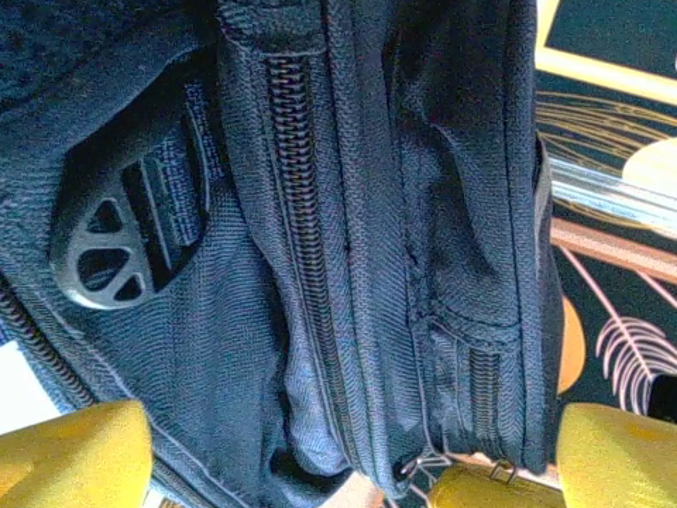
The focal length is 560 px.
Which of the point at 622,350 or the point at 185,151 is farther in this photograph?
the point at 622,350

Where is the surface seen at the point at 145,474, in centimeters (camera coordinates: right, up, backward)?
(-3.2, -3.7, -9.5)

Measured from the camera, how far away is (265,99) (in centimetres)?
10.0

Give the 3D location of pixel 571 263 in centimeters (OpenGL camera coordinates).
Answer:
(36.0, -1.4, -85.7)

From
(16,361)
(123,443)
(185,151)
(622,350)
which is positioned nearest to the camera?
(123,443)

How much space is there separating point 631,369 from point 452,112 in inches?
32.49

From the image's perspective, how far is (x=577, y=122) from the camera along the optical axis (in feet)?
2.444

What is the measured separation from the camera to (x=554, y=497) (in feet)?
0.587

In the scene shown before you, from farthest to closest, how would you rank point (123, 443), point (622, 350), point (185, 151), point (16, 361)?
1. point (622, 350)
2. point (16, 361)
3. point (185, 151)
4. point (123, 443)

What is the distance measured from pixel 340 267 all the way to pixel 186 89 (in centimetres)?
4.9

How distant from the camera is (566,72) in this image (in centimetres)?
65.9

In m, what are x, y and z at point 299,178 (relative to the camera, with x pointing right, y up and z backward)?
(-0.008, 0.015, -0.110)

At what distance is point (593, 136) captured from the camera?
763 millimetres

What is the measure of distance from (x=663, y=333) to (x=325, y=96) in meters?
0.875

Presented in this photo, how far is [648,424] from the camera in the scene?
0.082 metres

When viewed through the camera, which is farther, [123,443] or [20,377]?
[20,377]

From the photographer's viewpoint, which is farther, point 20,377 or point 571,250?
point 571,250

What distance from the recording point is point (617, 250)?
2.803 feet

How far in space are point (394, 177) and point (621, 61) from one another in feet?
1.988

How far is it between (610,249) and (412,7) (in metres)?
0.847

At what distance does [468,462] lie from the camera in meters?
0.191

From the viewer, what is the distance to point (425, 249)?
13.5 cm

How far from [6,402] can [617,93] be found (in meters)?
0.699
